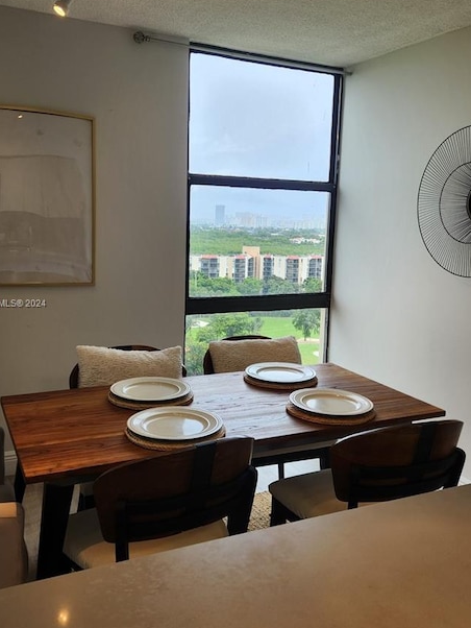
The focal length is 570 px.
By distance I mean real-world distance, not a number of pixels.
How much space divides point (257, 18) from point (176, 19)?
0.45 metres

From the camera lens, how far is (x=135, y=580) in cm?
65

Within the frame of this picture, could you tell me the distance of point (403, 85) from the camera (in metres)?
3.52

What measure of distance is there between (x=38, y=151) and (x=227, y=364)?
5.24 feet

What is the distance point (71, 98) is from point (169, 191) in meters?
0.77

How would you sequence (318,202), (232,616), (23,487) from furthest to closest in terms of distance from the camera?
(318,202) > (23,487) > (232,616)

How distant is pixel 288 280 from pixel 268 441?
7.94 feet

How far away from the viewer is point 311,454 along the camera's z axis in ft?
7.53

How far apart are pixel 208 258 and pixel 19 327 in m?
1.30

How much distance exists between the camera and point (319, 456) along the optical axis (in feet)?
7.97

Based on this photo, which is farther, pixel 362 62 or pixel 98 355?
pixel 362 62

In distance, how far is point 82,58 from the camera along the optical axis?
3.25 meters

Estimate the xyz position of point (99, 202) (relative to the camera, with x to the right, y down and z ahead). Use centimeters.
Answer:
(-81, -66, 341)

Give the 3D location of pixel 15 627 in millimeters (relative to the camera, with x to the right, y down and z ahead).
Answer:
(-214, 305, 567)

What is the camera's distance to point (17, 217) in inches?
126

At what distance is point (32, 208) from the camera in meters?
3.23

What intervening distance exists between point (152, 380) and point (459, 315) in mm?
1828

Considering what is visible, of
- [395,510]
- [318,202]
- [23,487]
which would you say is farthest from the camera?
[318,202]

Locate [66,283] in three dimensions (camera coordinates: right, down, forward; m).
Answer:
(-0.99, -0.18, 3.36)

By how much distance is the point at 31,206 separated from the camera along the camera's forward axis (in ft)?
10.6

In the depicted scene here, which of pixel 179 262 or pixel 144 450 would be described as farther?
pixel 179 262

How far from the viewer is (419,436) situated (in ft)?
5.78

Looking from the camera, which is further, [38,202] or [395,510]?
[38,202]
